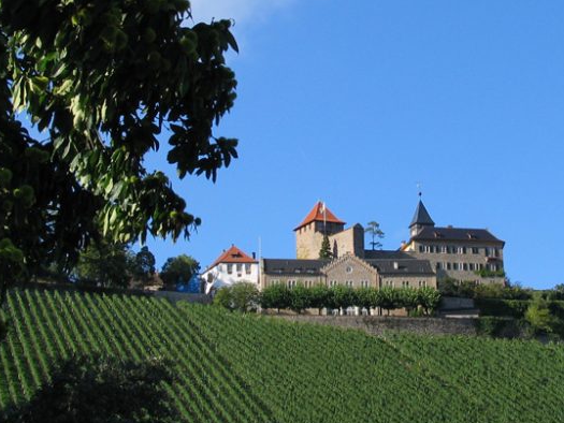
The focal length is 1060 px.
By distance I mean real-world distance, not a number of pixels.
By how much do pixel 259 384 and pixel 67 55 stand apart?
54423 mm

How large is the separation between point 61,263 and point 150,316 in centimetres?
6215

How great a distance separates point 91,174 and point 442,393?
59.0 metres

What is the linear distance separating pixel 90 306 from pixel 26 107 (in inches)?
2471

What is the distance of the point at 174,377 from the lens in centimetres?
2390

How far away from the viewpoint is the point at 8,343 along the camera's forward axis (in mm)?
56462

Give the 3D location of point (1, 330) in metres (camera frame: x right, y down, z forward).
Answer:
(-1.47, 0.62, 5.69)

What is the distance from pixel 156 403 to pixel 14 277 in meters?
17.2

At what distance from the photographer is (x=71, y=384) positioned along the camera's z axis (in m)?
21.7

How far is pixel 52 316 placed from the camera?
210ft

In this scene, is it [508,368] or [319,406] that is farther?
[508,368]

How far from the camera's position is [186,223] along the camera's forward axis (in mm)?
6836

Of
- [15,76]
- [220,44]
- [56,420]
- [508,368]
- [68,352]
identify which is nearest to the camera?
[220,44]

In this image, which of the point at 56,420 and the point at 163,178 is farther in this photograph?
the point at 56,420

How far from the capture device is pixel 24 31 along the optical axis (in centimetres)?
548

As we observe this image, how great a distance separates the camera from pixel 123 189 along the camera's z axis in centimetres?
661

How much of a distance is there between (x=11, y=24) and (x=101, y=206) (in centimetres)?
246

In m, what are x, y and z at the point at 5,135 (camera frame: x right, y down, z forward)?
(-1.54, -0.43, 5.99)

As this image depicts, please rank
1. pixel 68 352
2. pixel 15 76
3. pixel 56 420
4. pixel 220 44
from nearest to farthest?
1. pixel 220 44
2. pixel 15 76
3. pixel 56 420
4. pixel 68 352

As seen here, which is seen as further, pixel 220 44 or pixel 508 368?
pixel 508 368

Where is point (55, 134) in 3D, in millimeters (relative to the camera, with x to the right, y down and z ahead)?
(-1477, -504, 6973)

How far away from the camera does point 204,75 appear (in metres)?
6.18

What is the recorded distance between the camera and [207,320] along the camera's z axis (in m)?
71.8
